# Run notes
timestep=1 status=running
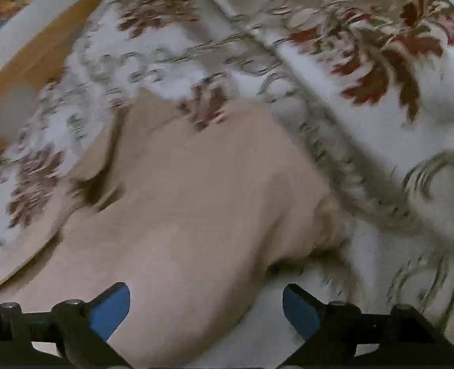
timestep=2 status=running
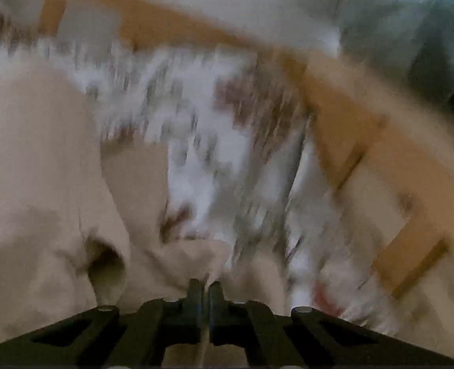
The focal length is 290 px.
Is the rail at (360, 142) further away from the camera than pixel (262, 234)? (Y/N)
Y.
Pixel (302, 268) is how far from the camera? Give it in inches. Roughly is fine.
Approx. 8 inches.
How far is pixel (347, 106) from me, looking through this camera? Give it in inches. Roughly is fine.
Approx. 17 inches.
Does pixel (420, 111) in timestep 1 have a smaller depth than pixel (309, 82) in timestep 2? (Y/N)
Y.
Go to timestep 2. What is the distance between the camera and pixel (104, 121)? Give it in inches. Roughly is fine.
Approx. 14 inches.
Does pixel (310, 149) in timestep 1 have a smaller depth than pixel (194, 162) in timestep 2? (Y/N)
Y.
